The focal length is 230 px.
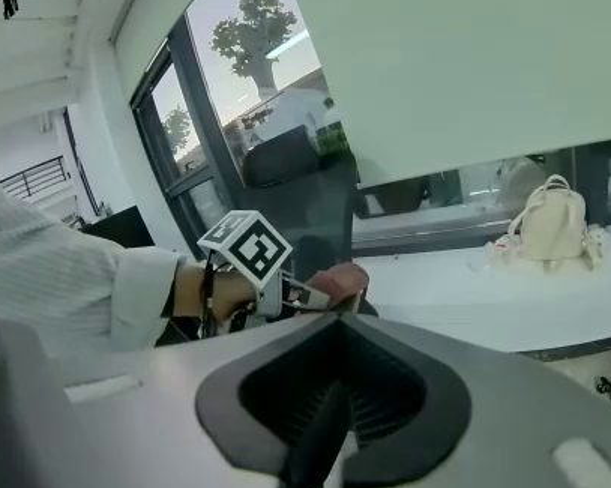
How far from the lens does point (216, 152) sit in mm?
1278

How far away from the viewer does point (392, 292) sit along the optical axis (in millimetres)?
805

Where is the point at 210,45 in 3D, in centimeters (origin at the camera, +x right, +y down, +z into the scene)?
(-57.8, -104.9, 95.3)

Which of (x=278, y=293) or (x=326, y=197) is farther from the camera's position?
(x=326, y=197)

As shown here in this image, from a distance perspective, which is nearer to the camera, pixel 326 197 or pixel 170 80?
pixel 326 197

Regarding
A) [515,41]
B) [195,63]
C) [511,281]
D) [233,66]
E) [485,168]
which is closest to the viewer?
[515,41]

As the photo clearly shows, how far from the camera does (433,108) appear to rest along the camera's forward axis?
1.692 feet

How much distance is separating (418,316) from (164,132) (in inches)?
81.03

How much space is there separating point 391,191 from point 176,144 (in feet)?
5.219

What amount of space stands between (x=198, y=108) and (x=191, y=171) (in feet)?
1.598

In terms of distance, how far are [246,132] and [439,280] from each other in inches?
46.30

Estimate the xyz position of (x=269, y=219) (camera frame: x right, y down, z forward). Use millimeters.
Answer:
(-139, -90, 881)

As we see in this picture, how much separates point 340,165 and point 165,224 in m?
1.848

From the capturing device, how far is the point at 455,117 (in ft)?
1.615

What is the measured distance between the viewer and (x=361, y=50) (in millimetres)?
535

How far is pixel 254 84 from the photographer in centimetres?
94.9

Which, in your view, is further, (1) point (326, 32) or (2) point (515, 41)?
(1) point (326, 32)

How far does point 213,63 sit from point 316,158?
37.79 inches

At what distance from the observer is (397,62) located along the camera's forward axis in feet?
1.639

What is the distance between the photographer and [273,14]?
2.182 feet

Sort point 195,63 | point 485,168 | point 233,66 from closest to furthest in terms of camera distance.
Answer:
point 485,168, point 233,66, point 195,63

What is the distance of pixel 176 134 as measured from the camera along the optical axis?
1.498 meters

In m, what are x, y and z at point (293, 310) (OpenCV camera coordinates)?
(-0.017, 0.089, 0.311)
